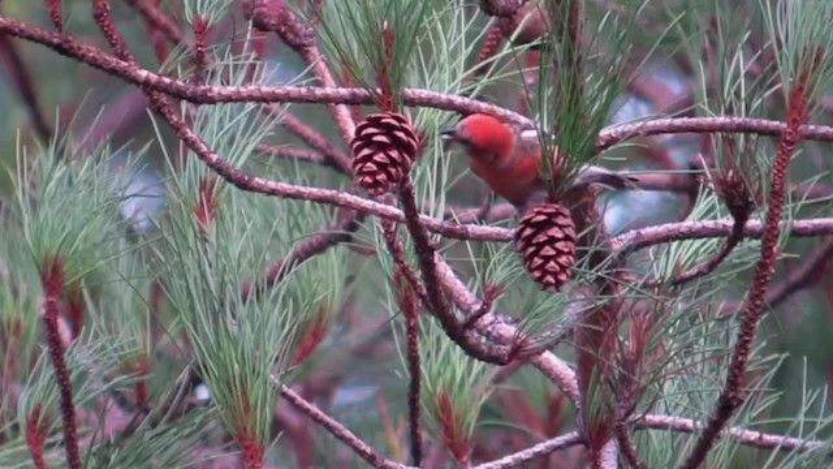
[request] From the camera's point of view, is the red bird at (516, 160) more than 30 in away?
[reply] Yes
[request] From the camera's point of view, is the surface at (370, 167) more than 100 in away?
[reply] No
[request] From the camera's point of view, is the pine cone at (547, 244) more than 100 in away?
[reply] No
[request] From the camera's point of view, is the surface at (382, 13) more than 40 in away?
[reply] Yes
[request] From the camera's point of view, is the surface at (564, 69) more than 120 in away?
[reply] No
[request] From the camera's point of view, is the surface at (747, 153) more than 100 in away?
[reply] No
